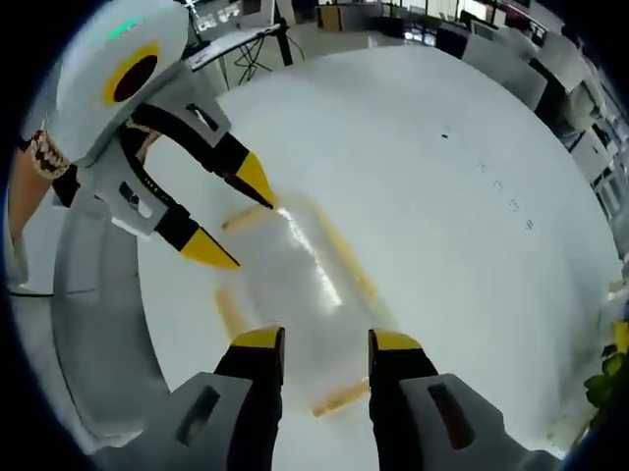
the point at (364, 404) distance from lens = 165 mm.
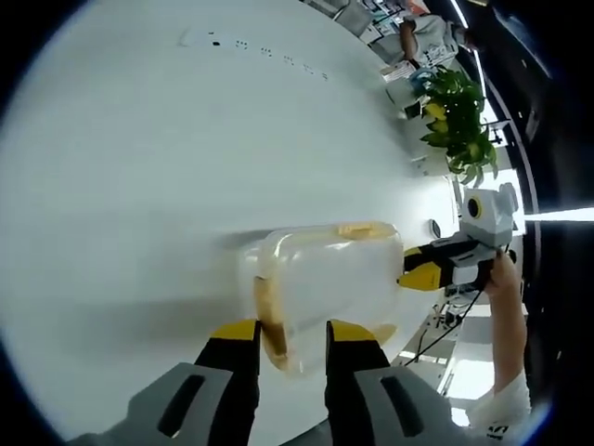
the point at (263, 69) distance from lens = 196 mm.
